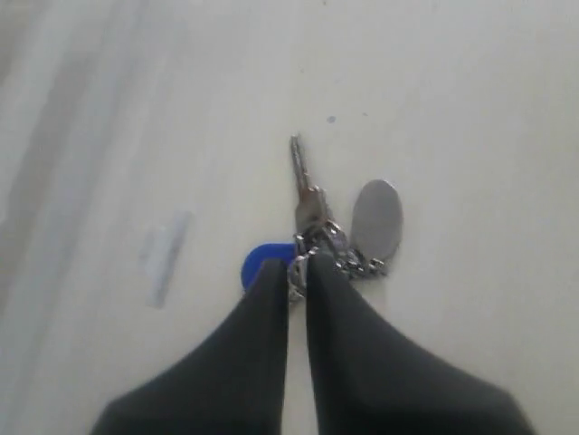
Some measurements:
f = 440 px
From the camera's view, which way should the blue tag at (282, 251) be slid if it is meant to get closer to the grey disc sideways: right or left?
right
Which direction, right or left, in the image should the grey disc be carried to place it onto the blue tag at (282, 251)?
left
